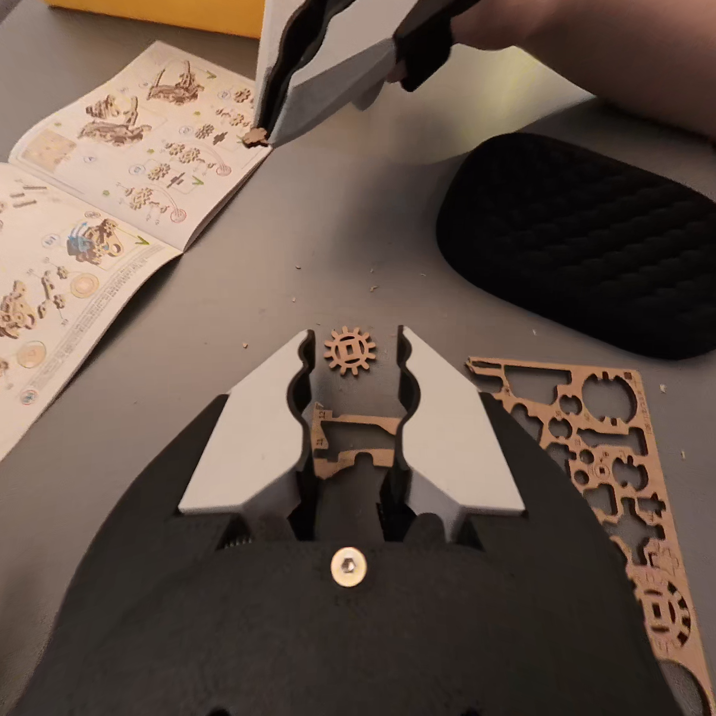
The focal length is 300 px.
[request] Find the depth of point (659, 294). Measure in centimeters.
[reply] Approx. 16.9 cm.
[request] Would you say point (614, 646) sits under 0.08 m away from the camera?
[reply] Yes.
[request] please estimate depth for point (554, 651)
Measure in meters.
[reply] Approx. 0.041 m.
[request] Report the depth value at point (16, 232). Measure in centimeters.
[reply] Approx. 17.4 cm.
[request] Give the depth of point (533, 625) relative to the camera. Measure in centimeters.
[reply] Approx. 4.4 cm.
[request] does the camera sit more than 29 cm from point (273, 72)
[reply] No.
